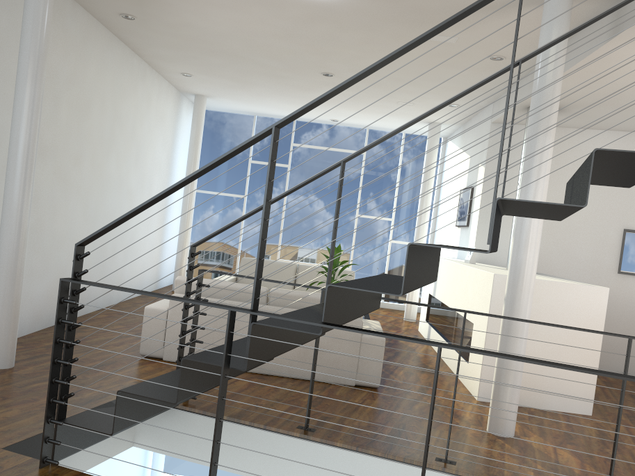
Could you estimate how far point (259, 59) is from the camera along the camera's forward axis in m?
5.45

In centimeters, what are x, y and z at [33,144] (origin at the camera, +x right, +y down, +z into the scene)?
(-158, -52, 343)

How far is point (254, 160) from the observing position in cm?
848

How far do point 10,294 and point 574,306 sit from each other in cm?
343

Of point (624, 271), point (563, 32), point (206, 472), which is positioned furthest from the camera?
point (206, 472)

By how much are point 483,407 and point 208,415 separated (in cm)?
178

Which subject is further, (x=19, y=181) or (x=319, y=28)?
(x=319, y=28)

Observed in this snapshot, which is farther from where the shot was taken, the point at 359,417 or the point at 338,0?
the point at 338,0

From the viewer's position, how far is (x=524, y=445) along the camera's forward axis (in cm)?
323

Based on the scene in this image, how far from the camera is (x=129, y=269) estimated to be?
6.34 m

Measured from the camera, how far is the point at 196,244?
123 inches

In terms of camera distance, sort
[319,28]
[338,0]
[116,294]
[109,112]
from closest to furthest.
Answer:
[338,0] → [319,28] → [109,112] → [116,294]

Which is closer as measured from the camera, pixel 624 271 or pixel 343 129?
pixel 624 271

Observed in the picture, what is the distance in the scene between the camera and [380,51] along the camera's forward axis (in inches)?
187

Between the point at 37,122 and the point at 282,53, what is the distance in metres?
2.31

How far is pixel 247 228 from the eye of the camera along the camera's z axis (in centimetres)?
852

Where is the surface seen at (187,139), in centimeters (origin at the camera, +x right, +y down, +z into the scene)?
(-170, -129, 804)

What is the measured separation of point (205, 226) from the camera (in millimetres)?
8538

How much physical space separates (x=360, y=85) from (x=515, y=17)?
2.38 meters

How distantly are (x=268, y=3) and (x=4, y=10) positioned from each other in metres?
1.57

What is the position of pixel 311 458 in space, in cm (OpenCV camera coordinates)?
(-3, 106, 296)

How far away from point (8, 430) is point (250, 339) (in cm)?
127

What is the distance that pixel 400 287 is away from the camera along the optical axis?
222 cm
